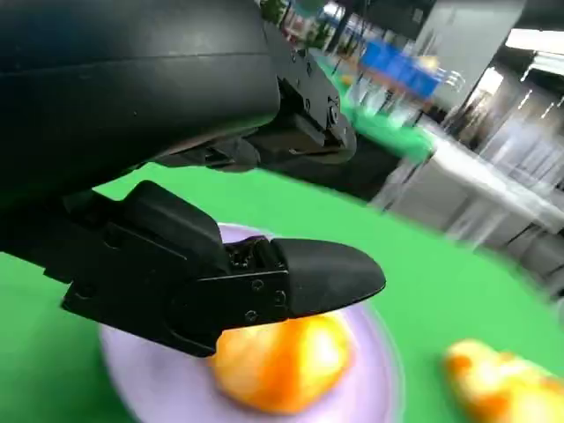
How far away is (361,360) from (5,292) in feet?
0.761

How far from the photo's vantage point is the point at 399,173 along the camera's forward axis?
103.5 cm

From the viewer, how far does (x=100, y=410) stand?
0.164 m

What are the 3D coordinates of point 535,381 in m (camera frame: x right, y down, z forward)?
(0.192, 0.131, 0.265)

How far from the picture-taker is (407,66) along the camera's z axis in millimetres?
970

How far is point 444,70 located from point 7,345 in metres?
1.511

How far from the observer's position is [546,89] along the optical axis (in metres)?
4.139

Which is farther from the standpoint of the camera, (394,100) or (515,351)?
(394,100)

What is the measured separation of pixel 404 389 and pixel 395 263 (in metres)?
0.201

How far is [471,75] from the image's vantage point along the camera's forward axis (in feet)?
3.925

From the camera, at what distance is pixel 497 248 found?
10.490 feet

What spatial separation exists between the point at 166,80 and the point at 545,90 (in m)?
5.359

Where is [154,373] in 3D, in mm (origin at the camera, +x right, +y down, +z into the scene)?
(-71, 87, 186)

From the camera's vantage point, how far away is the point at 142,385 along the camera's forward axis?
170 mm

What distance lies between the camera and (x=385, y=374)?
0.777 ft

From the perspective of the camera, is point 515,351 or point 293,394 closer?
point 293,394

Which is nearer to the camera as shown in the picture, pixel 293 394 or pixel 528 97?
pixel 293 394

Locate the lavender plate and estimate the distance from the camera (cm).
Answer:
[145,388], 17.1 cm
